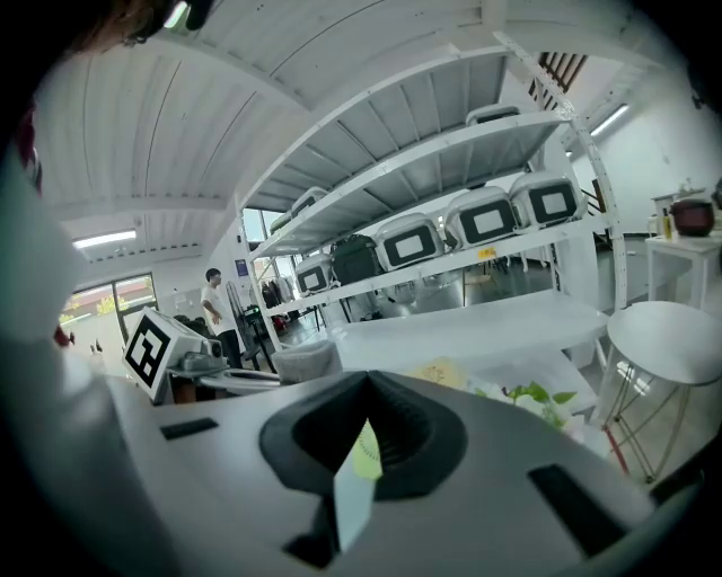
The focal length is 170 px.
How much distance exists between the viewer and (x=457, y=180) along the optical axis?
0.910 metres

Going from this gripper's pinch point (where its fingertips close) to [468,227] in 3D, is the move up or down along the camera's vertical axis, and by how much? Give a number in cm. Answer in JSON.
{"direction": "up", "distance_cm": 30.9}

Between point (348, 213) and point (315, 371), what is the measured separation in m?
1.005

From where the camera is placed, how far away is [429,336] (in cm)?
88.1

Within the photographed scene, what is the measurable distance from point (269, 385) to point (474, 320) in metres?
1.033

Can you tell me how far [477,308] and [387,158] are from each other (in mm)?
1286

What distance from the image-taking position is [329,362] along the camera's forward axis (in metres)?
0.152

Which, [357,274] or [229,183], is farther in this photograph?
[229,183]

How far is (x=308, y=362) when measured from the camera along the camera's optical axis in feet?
0.479

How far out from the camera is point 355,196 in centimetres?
80.1

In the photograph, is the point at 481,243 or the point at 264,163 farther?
the point at 264,163

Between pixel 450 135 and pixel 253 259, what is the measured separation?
133.6 centimetres

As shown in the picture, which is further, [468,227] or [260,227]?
[260,227]

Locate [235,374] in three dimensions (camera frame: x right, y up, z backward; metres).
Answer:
(-0.147, -0.098, -0.147)

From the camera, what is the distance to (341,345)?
3.627 feet

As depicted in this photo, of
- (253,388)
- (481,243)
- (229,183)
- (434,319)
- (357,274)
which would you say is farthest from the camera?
(229,183)

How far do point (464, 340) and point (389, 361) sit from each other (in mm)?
365

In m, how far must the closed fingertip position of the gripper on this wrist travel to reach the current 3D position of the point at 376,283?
0.600

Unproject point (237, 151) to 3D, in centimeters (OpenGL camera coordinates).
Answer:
(-158.4, 163.7, -143.4)

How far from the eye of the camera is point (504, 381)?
404mm

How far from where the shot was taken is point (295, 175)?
1015 mm

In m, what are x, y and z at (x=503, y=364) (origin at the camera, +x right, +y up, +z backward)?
(0.480, -0.279, -0.476)

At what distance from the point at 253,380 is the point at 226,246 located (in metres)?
5.031

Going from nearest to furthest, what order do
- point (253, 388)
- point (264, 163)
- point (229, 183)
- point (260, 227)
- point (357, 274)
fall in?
point (253, 388) → point (357, 274) → point (264, 163) → point (229, 183) → point (260, 227)

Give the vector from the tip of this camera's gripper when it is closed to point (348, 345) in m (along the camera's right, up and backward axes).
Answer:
(-0.123, -0.337, -0.967)

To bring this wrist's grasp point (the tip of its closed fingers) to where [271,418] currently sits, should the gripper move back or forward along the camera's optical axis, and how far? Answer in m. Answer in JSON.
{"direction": "back", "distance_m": 0.059}

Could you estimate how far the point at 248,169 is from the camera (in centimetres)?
175.4
